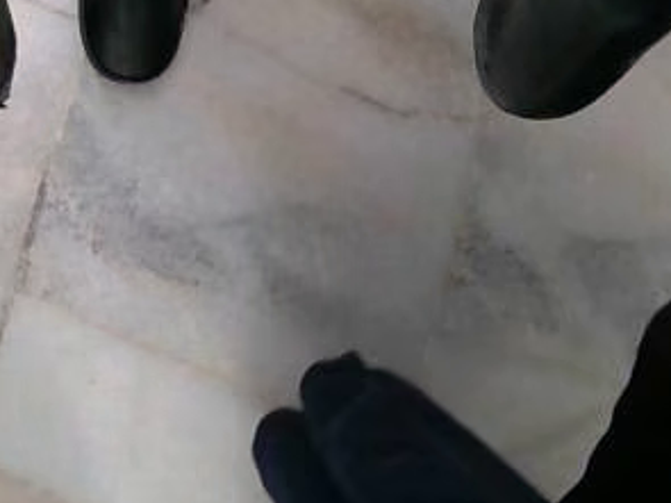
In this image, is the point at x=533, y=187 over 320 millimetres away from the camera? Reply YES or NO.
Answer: YES
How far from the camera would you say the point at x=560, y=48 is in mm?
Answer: 90
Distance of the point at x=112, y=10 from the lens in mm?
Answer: 534
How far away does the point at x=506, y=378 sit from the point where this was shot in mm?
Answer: 644
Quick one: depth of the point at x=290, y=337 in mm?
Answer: 614
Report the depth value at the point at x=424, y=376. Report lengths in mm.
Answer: 632
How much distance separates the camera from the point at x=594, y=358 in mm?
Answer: 654
